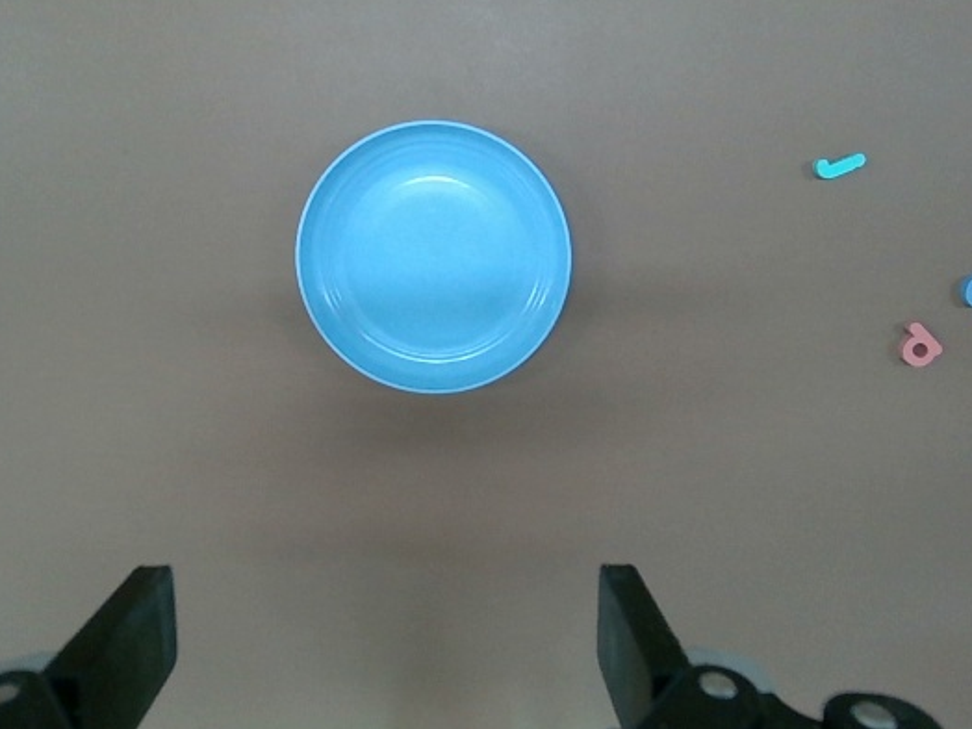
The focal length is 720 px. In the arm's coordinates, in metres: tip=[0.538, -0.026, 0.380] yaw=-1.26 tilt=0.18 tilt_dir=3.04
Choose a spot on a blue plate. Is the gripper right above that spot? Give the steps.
Blue plate: pixel (434, 253)
Spot straight below the gripper: (458, 262)
Gap right in the image: about -0.018 m
Gap up in the image: about 0.007 m
Image right, in the arm's axes = (cos(yaw), sin(yaw)) = (cos(-1.26), sin(-1.26)) = (0.306, -0.952)
Image up, in the arm's axes = (-sin(yaw), cos(yaw)) = (0.952, 0.306)
Move = gap right * image right + gap up * image up = -0.018 * (0.306, -0.952) + 0.007 * (0.952, 0.306) = (0.001, 0.019) m
Target = tip + move = (0.538, -0.026) + (0.001, 0.019) = (0.539, -0.007) m
Length of the move = sqrt(0.001^2 + 0.019^2) = 0.019 m
Lined up (within 0.02 m)? 0.019 < 0.02, so yes
